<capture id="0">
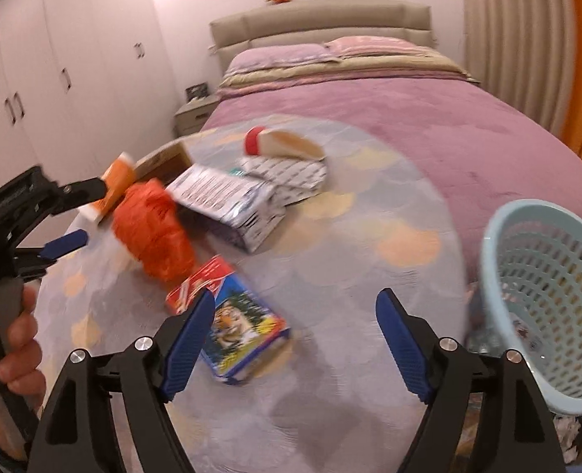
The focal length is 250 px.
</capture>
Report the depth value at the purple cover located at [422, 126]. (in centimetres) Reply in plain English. The range from the camera to the purple cover located at [422, 126] is 73.5 centimetres.
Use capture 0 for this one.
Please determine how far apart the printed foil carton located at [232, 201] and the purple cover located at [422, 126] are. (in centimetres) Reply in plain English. The 3D distance between the printed foil carton located at [232, 201] and the purple cover located at [422, 126] comes to 80.3 centimetres.
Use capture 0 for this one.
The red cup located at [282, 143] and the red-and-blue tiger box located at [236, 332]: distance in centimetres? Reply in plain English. A straight line from the red cup located at [282, 143] to the red-and-blue tiger box located at [236, 332] would be 18.5 centimetres long.
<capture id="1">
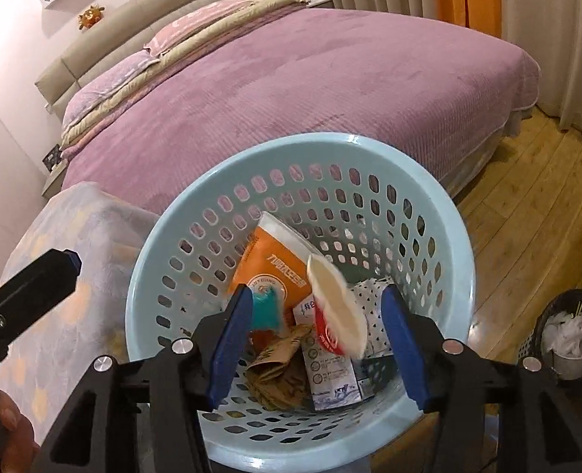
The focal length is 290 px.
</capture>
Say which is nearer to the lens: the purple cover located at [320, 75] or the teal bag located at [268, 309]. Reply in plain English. Measured from the camera, the closer of the purple cover located at [320, 75] and the teal bag located at [268, 309] is the teal bag.
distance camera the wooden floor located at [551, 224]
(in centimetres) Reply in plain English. The wooden floor located at [551, 224] is at a depth of 71.3 centimetres.
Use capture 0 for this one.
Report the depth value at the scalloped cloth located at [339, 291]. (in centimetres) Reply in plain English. The depth at the scalloped cloth located at [339, 291] is 18.3 centimetres.
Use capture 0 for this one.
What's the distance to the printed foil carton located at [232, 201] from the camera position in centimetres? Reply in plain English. The printed foil carton located at [232, 201] sits 21.7 centimetres from the camera.
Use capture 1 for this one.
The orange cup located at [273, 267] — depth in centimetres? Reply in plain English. The orange cup located at [273, 267] sits 29.7 centimetres from the camera.
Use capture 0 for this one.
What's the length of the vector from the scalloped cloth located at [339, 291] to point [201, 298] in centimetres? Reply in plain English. The 3D distance between the scalloped cloth located at [339, 291] and point [201, 298] comes to 11.0 centimetres.
